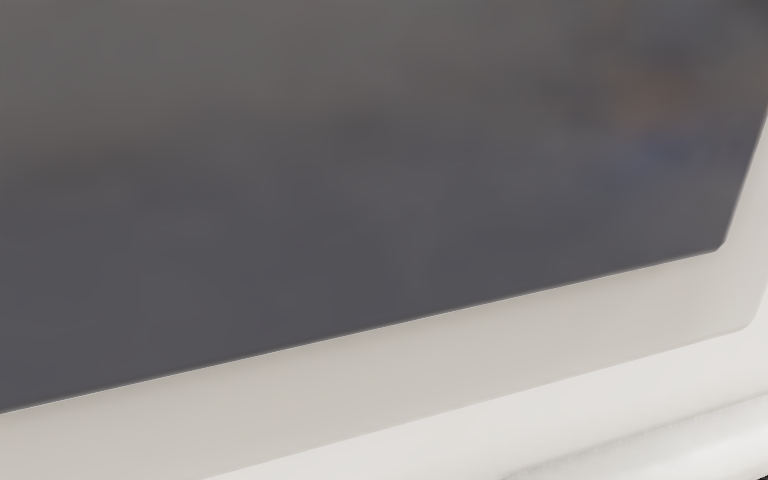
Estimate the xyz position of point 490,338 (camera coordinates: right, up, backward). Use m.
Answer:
(0.042, -0.039, -0.260)

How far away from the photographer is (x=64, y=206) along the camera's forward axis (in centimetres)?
15.9

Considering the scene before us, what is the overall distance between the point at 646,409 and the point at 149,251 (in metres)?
0.39

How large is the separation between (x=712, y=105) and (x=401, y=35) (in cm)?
11.5

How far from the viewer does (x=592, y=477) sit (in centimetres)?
43.6

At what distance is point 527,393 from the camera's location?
0.40 m

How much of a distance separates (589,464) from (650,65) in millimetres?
325

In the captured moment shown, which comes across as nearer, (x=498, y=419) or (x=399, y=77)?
(x=399, y=77)

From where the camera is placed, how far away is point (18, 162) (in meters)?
0.15

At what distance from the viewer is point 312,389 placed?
24.0 centimetres

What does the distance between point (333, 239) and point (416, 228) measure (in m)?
0.03

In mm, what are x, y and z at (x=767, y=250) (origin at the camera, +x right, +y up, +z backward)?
(171, -5, -295)

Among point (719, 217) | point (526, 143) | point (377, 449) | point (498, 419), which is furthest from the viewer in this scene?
point (498, 419)

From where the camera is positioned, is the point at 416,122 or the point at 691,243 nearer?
the point at 416,122

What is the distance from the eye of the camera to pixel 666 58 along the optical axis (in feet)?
0.66

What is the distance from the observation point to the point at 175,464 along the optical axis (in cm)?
23.5

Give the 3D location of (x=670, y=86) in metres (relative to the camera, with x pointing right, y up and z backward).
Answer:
(0.090, 0.048, -0.206)

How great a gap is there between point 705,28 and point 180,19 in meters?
0.15

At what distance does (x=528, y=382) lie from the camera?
0.926 ft

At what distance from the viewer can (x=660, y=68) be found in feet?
0.66

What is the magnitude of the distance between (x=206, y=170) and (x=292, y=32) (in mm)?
41

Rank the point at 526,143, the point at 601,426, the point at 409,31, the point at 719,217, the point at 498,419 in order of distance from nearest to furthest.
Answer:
the point at 409,31 < the point at 526,143 < the point at 719,217 < the point at 498,419 < the point at 601,426
